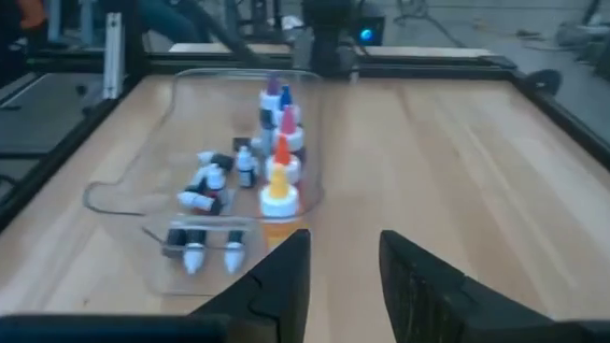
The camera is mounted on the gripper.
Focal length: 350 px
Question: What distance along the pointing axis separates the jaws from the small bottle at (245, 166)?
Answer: Close to 0.290m.

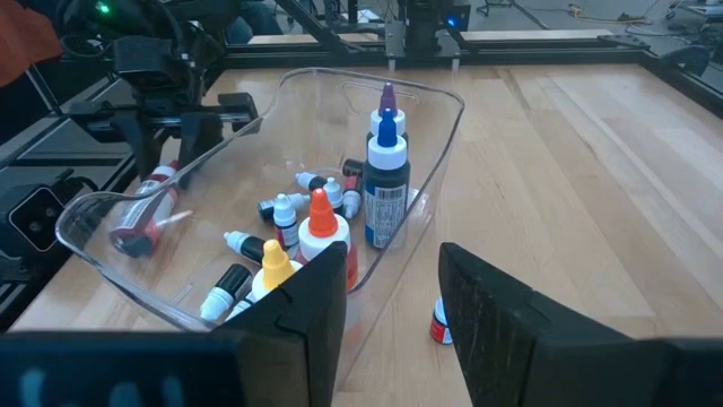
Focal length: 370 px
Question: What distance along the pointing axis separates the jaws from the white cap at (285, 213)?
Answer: Close to 0.186m.

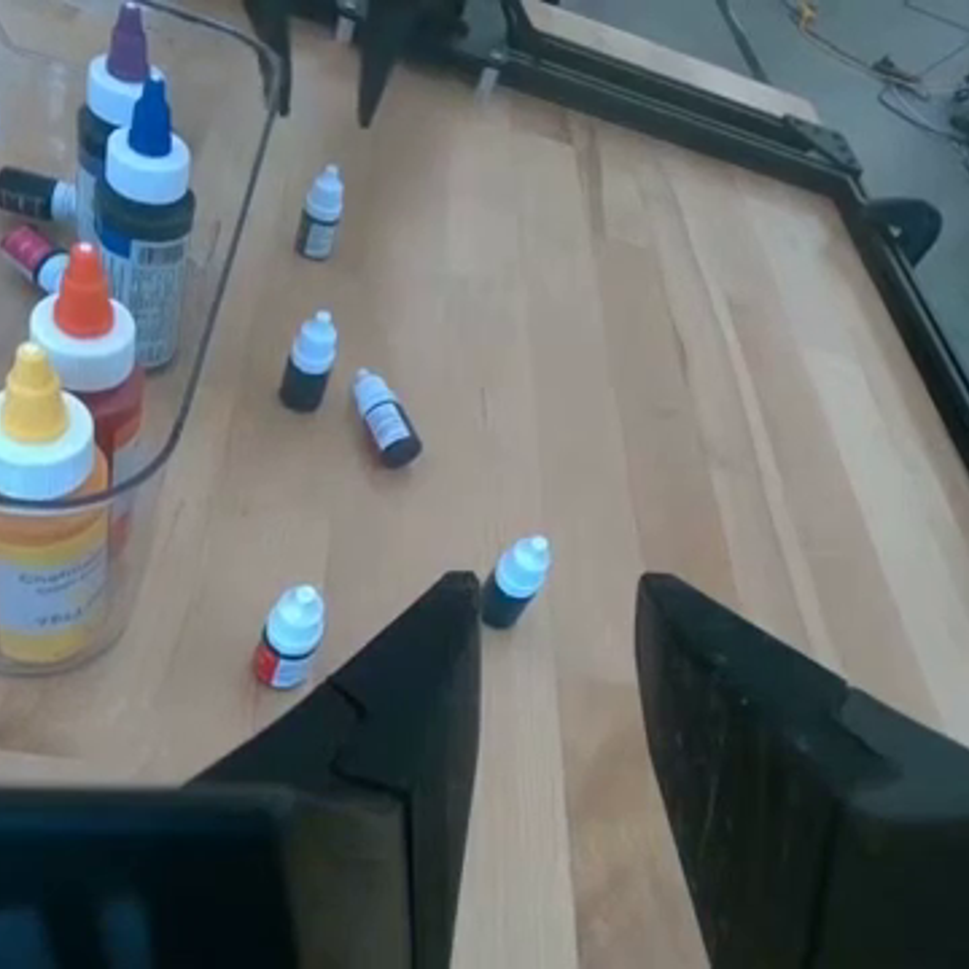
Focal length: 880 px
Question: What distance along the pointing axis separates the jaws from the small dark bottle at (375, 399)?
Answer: Close to 0.265m.

